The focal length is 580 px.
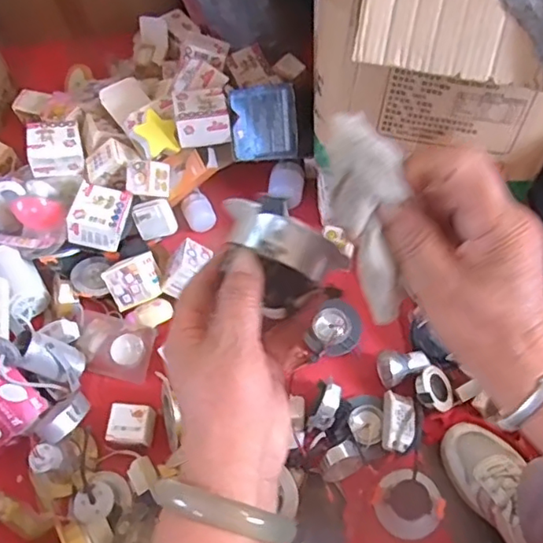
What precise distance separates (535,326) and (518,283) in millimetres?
23

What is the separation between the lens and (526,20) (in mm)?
620

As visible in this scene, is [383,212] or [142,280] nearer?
[383,212]

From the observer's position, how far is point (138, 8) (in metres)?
1.216

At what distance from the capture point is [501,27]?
2.059 feet

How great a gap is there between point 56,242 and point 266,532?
736 millimetres

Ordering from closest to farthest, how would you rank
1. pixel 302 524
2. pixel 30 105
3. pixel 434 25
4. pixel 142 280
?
pixel 434 25 → pixel 302 524 → pixel 142 280 → pixel 30 105

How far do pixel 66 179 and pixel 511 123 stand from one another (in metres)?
0.689

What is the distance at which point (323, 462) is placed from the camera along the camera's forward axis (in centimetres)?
77.9

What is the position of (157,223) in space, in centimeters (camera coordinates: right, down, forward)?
(-18.7, -7.9, 96.4)

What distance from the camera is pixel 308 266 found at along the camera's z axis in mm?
335

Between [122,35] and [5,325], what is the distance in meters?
0.733

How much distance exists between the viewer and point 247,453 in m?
0.284

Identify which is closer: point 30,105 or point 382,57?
point 382,57

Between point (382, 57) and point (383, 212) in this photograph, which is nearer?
point (383, 212)

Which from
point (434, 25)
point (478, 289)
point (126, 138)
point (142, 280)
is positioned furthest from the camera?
point (126, 138)

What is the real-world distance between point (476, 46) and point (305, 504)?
0.609 m

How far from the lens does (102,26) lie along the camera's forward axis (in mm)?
1266

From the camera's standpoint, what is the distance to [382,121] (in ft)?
2.548

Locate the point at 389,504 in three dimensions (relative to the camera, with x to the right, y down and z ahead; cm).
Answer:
(15.7, 30.9, 75.7)

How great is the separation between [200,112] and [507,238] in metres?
0.744

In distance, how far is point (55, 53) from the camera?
1.324 meters

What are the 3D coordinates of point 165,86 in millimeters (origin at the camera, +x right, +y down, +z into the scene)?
(-191, -333, 1066)
